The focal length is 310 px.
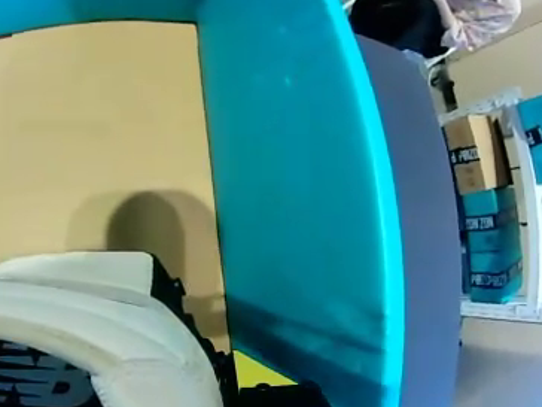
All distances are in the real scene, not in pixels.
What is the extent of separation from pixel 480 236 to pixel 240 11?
1220mm

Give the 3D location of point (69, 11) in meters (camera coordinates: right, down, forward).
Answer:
(-0.133, -0.145, 0.159)

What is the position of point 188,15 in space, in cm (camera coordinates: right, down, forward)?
(-5.7, -15.0, 20.9)

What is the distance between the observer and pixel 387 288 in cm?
8.4

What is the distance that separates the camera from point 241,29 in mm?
150

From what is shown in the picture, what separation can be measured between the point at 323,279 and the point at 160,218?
117 millimetres

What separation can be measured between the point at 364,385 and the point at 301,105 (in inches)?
3.96

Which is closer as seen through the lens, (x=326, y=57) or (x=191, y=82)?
(x=326, y=57)

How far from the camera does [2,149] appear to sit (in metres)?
0.142

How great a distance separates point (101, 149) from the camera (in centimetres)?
17.4

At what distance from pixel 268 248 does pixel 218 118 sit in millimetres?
92

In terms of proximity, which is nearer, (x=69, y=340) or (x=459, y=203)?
(x=69, y=340)

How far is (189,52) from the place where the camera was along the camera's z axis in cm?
21.3

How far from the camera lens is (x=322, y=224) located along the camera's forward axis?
0.359 feet

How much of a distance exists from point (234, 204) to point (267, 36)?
0.093 metres

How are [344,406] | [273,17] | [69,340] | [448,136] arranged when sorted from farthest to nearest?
1. [448,136]
2. [273,17]
3. [344,406]
4. [69,340]

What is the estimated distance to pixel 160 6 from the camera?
19.0 cm

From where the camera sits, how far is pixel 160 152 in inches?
7.52

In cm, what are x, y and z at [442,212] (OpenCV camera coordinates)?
(20.9, 0.5, 33.9)

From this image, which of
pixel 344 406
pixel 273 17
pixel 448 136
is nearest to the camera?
pixel 344 406

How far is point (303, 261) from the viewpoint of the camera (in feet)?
0.396

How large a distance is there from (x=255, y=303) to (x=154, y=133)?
0.407 feet

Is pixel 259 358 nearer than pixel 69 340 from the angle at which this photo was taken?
No
